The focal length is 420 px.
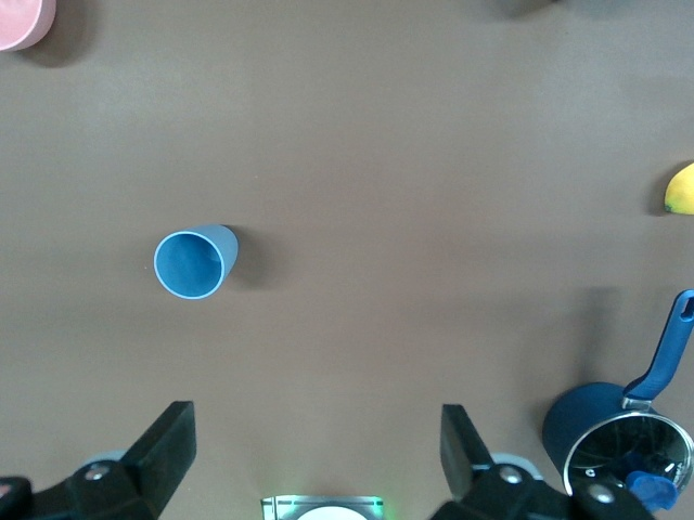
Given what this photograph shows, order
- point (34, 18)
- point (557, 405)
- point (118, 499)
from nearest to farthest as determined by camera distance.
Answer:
point (118, 499) < point (34, 18) < point (557, 405)

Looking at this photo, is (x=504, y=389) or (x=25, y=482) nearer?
(x=25, y=482)

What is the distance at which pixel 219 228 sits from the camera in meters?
0.533

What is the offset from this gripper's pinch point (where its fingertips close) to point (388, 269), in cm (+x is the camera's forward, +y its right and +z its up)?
(40.6, 6.4, 5.0)

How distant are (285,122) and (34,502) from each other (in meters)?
0.480

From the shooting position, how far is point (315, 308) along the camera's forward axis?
0.587m

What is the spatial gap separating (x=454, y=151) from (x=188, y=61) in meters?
0.344

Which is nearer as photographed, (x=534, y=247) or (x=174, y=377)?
(x=534, y=247)

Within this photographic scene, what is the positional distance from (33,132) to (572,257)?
72.0 cm

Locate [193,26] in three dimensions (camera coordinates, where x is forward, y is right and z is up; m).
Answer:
(0.492, -0.185, 0.279)

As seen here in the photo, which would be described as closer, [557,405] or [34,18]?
[34,18]

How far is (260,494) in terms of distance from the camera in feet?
2.226

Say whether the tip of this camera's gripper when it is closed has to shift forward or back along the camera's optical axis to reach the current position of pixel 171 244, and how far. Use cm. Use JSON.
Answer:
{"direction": "forward", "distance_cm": 32.3}

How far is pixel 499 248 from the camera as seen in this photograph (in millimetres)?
559

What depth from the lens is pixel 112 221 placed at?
0.558 m

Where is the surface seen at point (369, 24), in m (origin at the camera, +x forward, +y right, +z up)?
(0.489, 0.023, 0.279)

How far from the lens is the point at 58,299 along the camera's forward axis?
1.936 ft

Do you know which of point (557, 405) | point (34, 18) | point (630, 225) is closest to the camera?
point (34, 18)

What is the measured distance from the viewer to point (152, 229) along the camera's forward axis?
1.838 feet

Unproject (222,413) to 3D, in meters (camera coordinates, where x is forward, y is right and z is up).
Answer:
(0.637, -0.193, -0.231)

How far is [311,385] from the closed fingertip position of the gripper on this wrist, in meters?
0.475

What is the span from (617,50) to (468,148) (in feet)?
0.665

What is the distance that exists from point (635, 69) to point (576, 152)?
0.112m

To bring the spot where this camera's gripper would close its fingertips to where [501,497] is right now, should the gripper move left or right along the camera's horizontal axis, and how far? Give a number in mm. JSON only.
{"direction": "right", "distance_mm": 46}

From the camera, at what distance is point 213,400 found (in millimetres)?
630

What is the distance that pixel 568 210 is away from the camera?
0.544 m

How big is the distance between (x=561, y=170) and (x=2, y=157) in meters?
0.718
